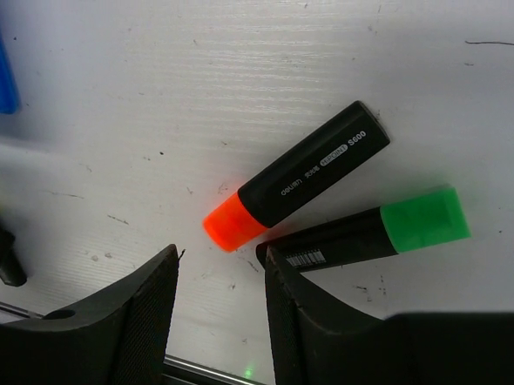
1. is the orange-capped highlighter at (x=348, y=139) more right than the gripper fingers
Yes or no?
Yes.
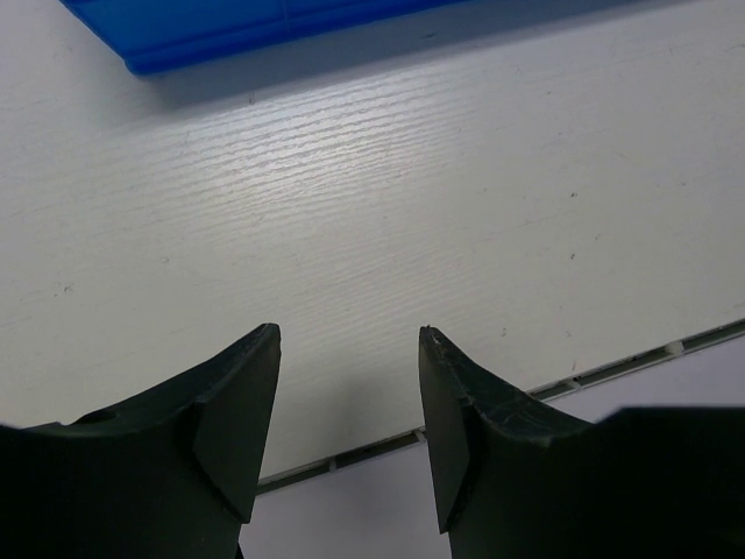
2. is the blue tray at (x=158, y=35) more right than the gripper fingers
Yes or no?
No.
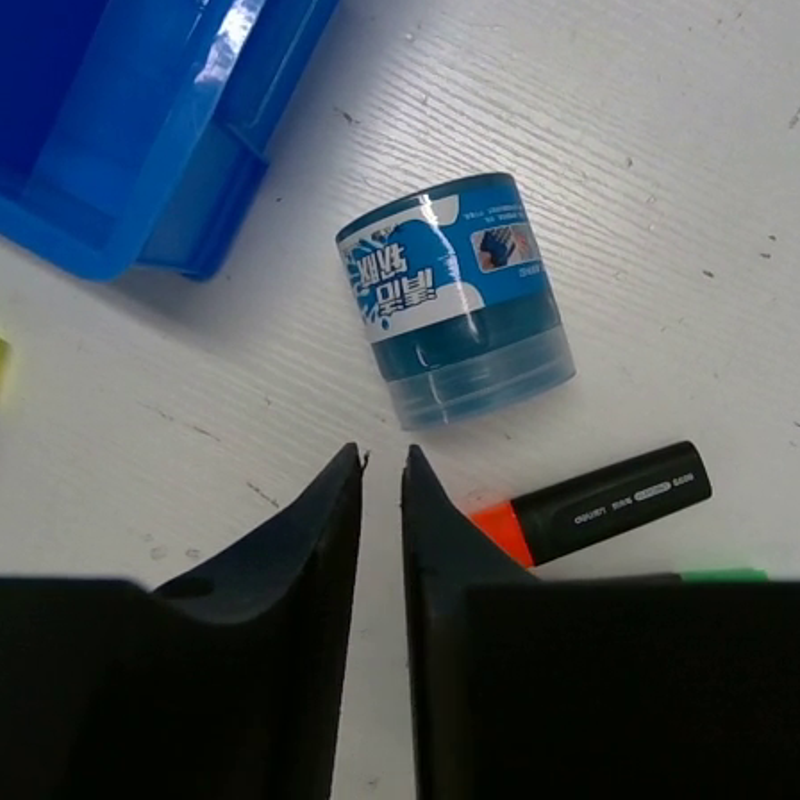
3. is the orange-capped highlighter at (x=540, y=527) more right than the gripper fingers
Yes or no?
Yes.
